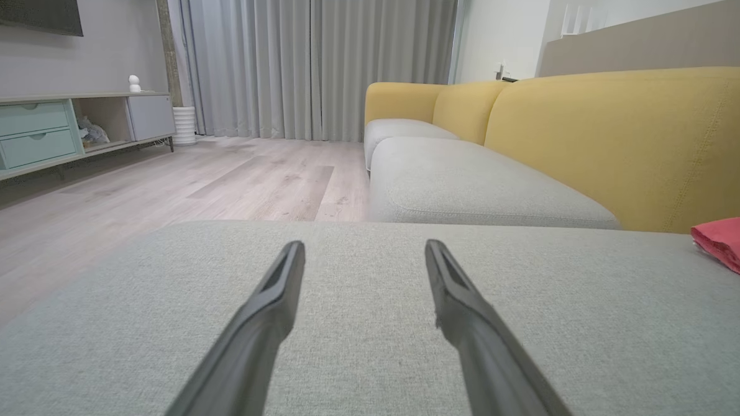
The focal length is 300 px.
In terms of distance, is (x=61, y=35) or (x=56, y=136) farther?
(x=61, y=35)

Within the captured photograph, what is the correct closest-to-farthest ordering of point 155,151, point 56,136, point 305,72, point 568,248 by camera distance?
1. point 568,248
2. point 56,136
3. point 155,151
4. point 305,72

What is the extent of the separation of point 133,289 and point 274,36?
373.4cm

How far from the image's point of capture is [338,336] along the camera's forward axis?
23.5 cm

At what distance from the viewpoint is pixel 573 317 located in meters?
0.264

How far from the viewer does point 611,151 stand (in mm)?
810

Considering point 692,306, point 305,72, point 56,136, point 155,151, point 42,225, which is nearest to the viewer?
point 692,306

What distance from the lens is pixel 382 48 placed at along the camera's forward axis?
11.265ft

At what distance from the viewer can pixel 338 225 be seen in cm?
46.8

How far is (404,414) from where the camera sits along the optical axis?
0.594ft

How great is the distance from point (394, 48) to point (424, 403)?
376.5cm

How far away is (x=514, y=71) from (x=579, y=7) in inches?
18.11

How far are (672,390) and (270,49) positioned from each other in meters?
3.944

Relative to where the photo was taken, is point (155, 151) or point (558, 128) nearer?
point (558, 128)

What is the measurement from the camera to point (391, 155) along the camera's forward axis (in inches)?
45.54

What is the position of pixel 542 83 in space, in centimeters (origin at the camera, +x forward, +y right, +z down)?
(125.0, 69.7, -50.3)

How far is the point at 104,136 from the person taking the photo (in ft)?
6.783

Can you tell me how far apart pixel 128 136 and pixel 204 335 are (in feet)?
8.554

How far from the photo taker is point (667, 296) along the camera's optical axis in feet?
0.983

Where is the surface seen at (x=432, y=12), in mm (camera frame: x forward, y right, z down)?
(3331, 664, -2092)

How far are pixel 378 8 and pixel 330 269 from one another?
3.701m

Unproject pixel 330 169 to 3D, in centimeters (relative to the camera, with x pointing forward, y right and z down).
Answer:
(235.8, -30.3, -29.4)

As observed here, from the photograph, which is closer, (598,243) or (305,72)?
(598,243)
